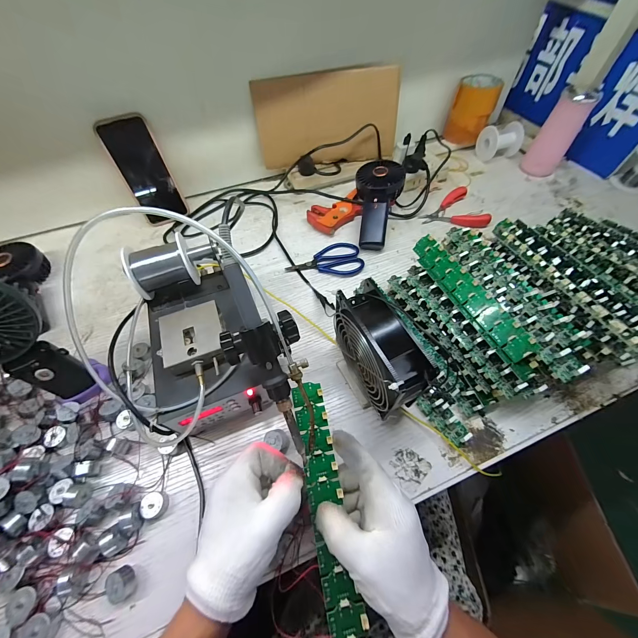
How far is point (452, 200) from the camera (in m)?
0.537
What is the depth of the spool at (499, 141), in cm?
62.0
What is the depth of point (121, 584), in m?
0.246
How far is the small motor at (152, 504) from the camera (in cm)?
29.2
